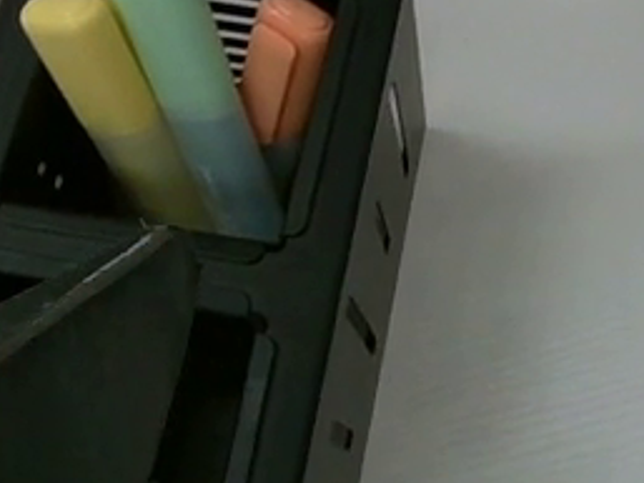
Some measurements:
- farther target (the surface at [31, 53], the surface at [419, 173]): surface at [419, 173]
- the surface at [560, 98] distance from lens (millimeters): 385
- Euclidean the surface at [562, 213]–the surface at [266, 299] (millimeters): 165
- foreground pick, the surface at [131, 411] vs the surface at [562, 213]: surface at [131, 411]
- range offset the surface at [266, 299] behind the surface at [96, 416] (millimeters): 123
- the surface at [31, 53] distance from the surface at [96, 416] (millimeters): 172
